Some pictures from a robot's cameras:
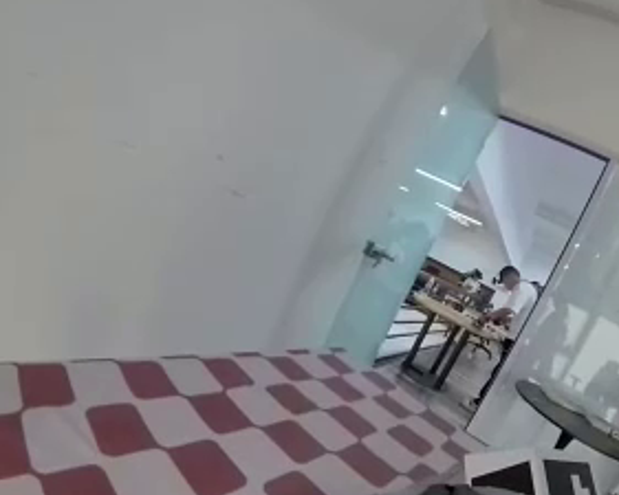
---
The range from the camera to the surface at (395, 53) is 1.4 metres.
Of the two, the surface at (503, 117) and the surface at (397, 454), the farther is the surface at (503, 117).
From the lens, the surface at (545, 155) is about 2.1 metres away.
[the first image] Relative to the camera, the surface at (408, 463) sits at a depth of 0.5 metres.
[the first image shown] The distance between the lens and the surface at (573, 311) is 1.7 metres.
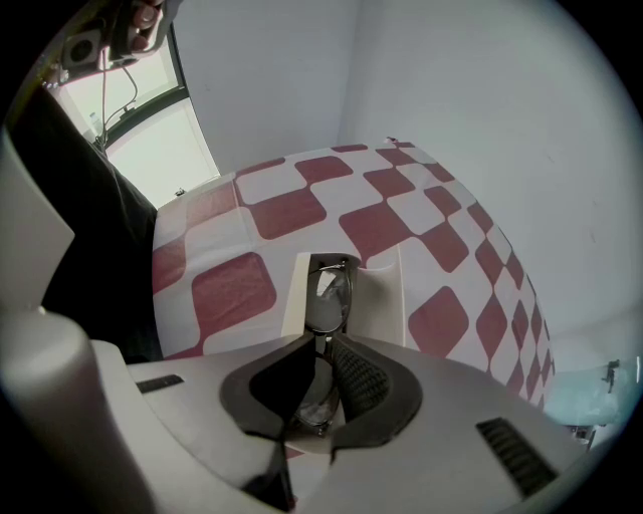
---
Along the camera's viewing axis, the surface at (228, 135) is 0.6 metres out.
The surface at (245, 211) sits 0.2 metres from the camera.
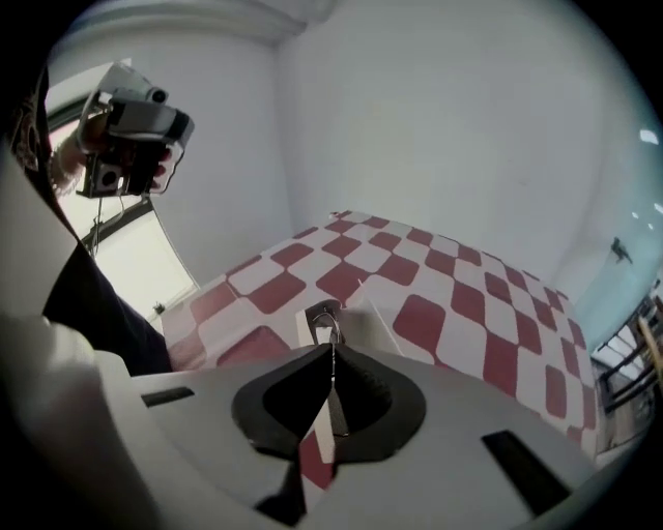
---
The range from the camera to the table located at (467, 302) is 0.2 metres.
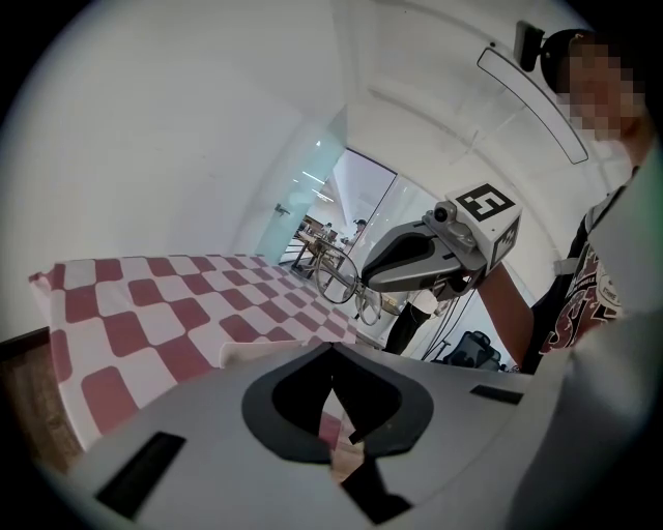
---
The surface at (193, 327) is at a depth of 0.2 metres.
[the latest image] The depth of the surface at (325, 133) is 1.5 metres.
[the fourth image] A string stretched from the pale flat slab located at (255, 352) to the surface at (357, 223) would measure 2.3 metres.
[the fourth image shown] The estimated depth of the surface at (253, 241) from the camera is 1.6 metres.
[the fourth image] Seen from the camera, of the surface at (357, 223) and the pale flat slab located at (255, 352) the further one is the surface at (357, 223).
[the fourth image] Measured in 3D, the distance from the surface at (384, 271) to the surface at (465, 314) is 3.1 metres.
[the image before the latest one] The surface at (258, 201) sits 1.2 metres from the camera.
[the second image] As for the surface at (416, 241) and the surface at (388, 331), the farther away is the surface at (416, 241).
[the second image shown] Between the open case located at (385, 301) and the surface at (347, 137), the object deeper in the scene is the surface at (347, 137).
